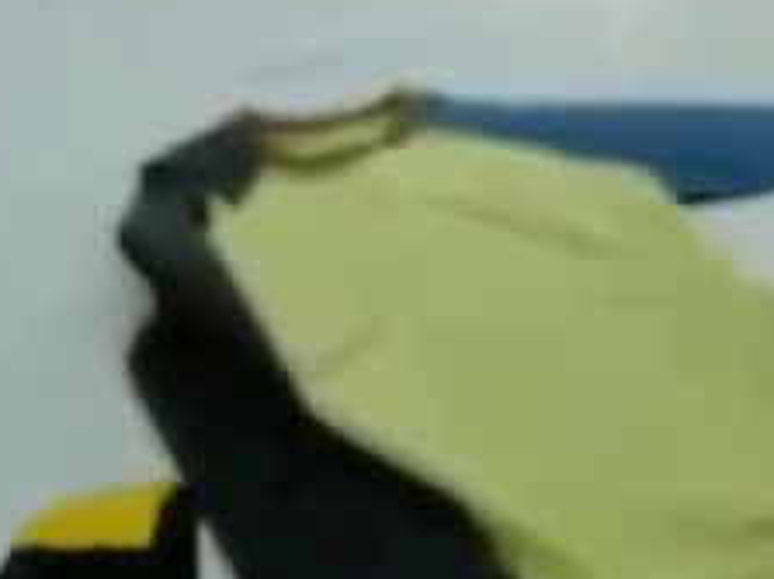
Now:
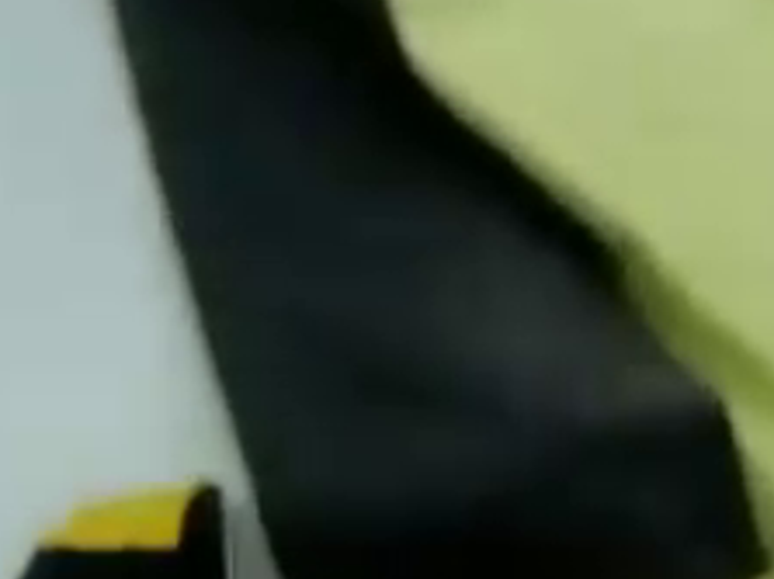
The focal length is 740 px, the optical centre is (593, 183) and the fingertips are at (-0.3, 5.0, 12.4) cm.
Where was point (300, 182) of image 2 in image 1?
[270, 495]
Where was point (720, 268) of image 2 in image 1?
[536, 498]
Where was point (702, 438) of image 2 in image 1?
out of view
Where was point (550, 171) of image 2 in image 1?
[411, 467]
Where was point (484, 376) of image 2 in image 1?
out of view
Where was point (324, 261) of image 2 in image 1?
[292, 537]
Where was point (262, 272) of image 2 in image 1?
[261, 546]
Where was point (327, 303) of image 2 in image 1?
[299, 558]
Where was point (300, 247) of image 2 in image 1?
[278, 532]
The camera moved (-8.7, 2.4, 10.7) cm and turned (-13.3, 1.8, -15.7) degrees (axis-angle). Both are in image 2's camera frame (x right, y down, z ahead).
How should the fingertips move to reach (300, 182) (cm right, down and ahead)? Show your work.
Match in image 1: (270, 495)
Lens distortion: too large to triangulate
Depth by eye ≈ 15.6 cm
Right of the camera ≈ -6.5 cm
Down from the camera ≈ 0.0 cm
Offset = (right, down, depth) − fingertips = (-6.5, 0.0, 15.6) − (-0.3, 5.0, 12.4) = (-6.2, -5.0, 3.2) cm
Would closing now pinch that exact spot? no
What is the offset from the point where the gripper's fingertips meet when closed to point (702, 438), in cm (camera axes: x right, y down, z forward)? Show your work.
Match in image 1: out of view, so can't triangulate
Depth by eye ≈ 13.5 cm
Right of the camera ≈ 2.1 cm
Down from the camera ≈ 4.9 cm
Offset = (right, down, depth) − fingertips = (2.1, 4.9, 13.5) − (-0.3, 5.0, 12.4) = (2.4, -0.1, 1.1) cm
Would closing now pinch that exact spot? maybe
